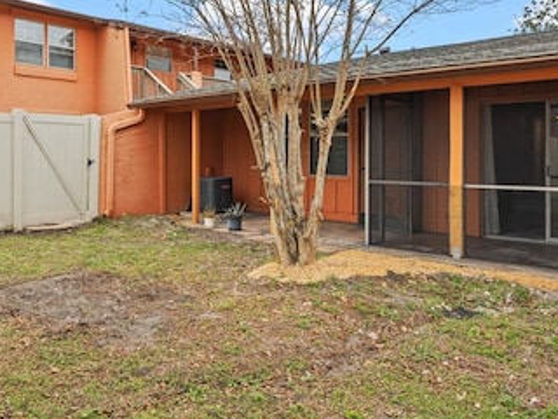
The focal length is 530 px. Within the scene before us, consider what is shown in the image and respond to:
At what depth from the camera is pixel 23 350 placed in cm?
372

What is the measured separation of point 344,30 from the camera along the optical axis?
19.6 feet

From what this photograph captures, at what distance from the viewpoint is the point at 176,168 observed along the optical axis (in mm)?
12026

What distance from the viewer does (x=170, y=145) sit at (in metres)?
11.8

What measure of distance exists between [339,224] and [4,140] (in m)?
6.36

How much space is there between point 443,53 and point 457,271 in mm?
4052

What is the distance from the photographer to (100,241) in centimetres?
803

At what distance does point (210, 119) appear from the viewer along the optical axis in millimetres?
12636

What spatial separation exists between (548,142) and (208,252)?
5.24 meters

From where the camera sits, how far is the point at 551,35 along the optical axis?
28.6ft

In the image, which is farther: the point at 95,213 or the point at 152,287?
the point at 95,213

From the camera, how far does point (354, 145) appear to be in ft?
34.1

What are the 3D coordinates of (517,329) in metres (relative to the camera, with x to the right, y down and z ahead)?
(1.87, 0.92, 4.52)

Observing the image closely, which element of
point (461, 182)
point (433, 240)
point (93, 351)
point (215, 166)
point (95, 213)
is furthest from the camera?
point (215, 166)

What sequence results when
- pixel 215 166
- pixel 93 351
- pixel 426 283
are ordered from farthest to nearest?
pixel 215 166 → pixel 426 283 → pixel 93 351

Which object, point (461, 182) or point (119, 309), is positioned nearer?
point (119, 309)

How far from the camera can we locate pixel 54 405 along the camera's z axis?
2981 mm

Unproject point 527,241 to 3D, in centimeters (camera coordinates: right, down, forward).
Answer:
(365, 43, 830)

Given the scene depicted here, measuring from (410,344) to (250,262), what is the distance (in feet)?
9.53

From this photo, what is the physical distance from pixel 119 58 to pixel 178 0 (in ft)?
22.5

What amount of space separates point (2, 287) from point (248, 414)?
11.3ft

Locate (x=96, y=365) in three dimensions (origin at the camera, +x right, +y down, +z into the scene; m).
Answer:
(-1.22, 1.02, 3.53)

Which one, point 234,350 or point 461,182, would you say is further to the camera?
point 461,182
